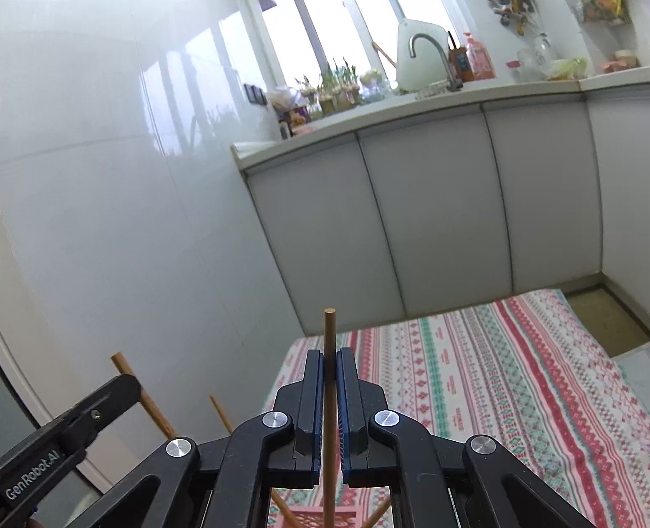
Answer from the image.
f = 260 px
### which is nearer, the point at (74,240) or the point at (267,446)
The point at (267,446).

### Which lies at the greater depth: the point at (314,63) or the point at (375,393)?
The point at (314,63).

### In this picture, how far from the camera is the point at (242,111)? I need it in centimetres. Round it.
About 103 cm.

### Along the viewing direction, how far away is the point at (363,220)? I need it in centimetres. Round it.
About 97 cm.

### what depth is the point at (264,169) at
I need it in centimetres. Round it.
About 95 cm.

